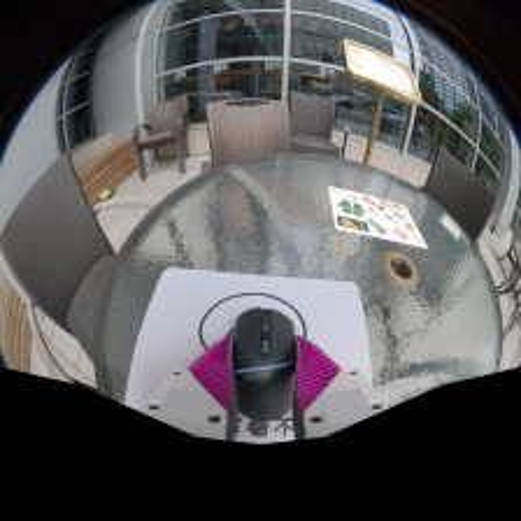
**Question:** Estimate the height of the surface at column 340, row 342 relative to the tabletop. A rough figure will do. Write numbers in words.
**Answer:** zero centimetres

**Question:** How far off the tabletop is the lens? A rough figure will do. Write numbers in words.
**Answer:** twenty-two centimetres

